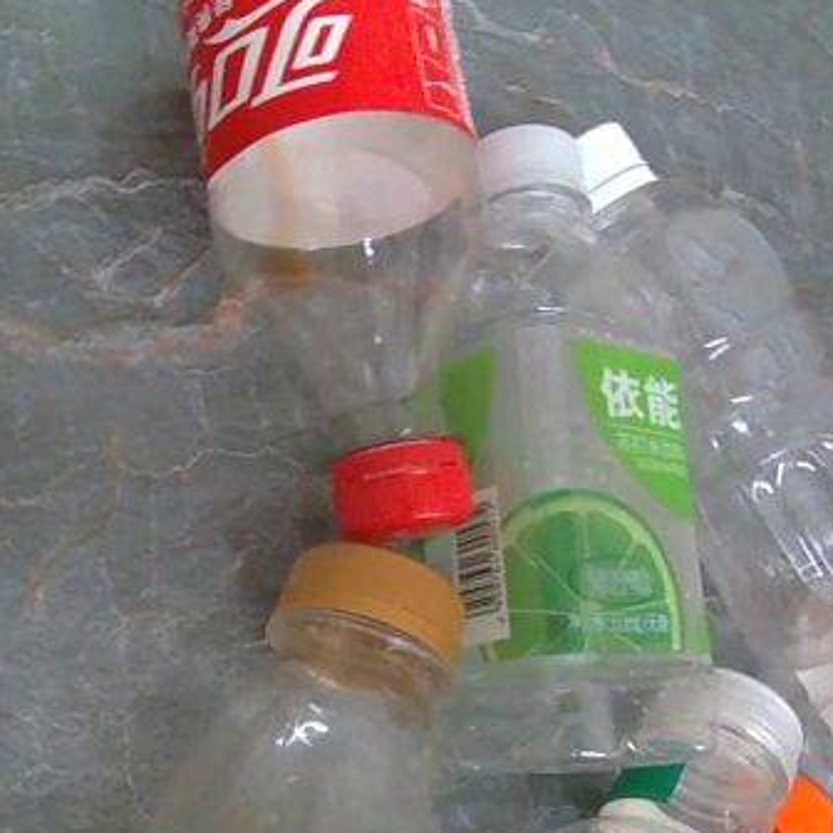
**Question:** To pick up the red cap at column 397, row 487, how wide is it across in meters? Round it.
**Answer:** 0.02

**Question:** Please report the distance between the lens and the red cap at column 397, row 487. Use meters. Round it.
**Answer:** 0.20

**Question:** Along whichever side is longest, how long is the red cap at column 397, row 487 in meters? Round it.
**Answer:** 0.03

